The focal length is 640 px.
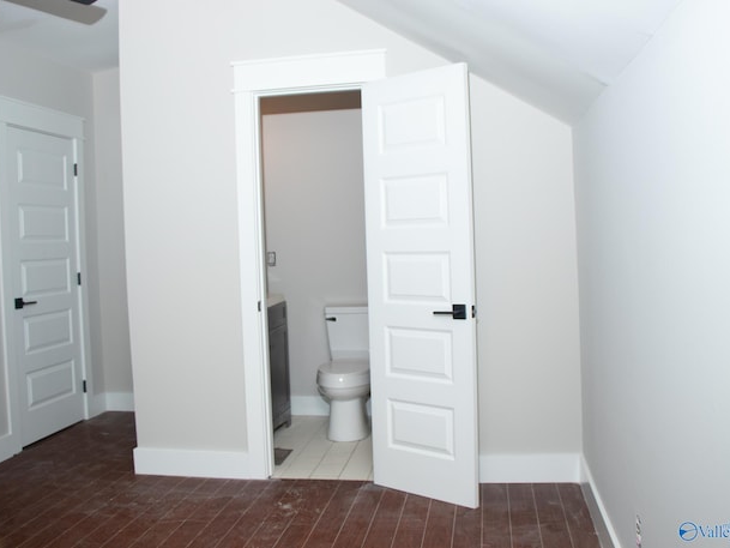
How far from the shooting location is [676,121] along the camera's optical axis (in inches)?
61.5

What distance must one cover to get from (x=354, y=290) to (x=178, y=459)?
5.56 feet

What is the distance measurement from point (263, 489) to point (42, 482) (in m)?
1.24

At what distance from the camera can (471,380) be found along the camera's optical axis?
2.99 m

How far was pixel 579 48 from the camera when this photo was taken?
206 centimetres

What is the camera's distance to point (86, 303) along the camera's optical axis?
4775 millimetres

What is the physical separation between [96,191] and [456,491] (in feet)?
11.5

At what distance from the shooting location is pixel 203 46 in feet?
11.5

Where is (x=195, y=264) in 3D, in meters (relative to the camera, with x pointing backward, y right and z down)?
(-3.56, -0.93, -0.05)

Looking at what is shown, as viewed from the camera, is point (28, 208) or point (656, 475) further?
point (28, 208)

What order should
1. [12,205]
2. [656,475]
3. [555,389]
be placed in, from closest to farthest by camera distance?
1. [656,475]
2. [555,389]
3. [12,205]

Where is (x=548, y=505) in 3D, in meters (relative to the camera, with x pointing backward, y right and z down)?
(-3.00, 0.86, 1.08)

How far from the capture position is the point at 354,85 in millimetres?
3342

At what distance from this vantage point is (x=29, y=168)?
4221 millimetres

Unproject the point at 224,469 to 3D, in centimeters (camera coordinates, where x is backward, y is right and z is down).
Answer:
(-353, -77, 107)

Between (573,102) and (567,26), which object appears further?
(573,102)

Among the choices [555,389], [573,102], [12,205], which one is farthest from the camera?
[12,205]

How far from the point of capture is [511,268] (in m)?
3.27

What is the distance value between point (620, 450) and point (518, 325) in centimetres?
100

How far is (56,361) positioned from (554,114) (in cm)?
362

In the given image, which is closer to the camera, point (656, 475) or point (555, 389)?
point (656, 475)

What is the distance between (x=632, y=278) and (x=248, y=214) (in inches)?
80.7

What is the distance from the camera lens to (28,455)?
397 centimetres
